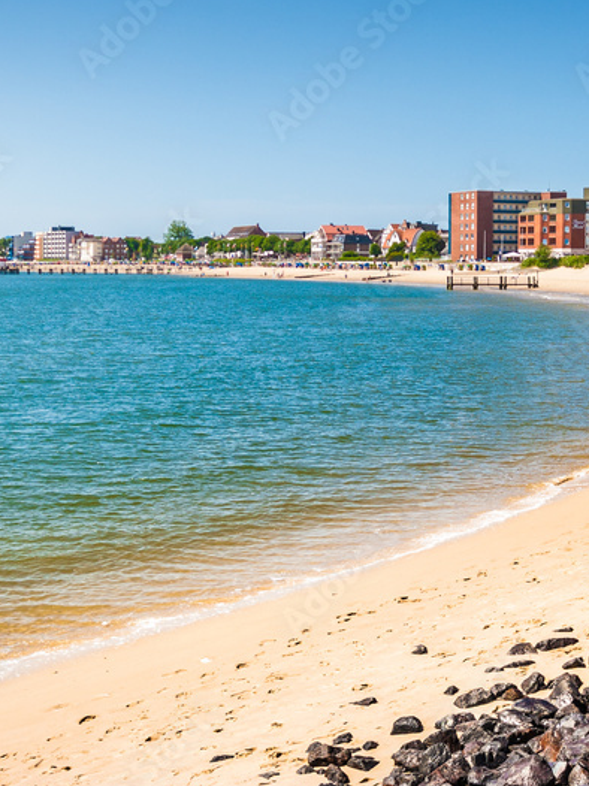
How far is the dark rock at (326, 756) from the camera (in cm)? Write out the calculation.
Edges: (306, 755), (351, 752)
Real size ≈ 36.4 cm
Apparent size = √((351 - 306)² + (755 - 752)²) = 45 px
Focal length ≈ 850 px
Distance from the camera = focal length × real size / apparent size = 850 × 36.4 / 45 = 687.6 cm
